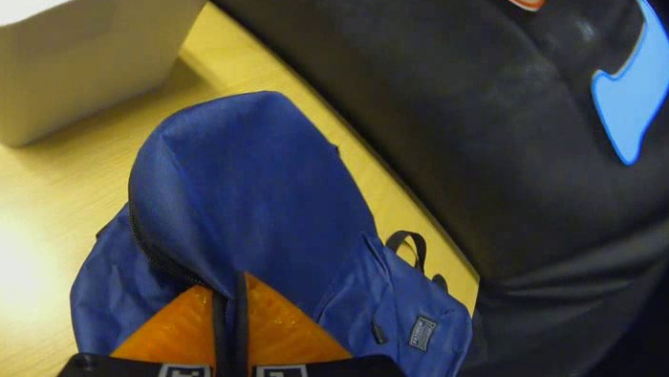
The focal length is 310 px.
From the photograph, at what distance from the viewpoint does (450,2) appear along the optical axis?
0.951 ft

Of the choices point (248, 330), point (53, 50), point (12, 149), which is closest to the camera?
point (248, 330)

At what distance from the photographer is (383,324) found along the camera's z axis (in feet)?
0.91

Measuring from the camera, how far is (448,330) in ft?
1.01

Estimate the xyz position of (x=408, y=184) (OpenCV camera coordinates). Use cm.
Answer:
(12.8, -0.6, 51.3)

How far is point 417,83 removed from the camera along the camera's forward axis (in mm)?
385

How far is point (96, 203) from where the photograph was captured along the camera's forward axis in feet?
0.66

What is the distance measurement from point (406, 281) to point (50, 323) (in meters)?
0.34

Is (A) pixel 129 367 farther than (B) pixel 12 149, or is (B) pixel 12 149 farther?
(B) pixel 12 149

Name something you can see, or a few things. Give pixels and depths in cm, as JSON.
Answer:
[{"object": "black cloth wall", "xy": [437, 119], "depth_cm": 40.4}]

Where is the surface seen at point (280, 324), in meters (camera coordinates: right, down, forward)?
(-0.016, 0.058, 0.104)

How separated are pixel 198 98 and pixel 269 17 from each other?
0.22 metres

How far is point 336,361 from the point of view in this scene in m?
0.08

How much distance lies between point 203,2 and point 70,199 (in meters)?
0.25

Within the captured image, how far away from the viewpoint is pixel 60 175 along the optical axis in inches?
7.32

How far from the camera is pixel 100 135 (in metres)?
0.23

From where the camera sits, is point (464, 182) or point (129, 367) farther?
point (464, 182)

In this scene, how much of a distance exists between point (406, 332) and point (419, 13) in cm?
40.7
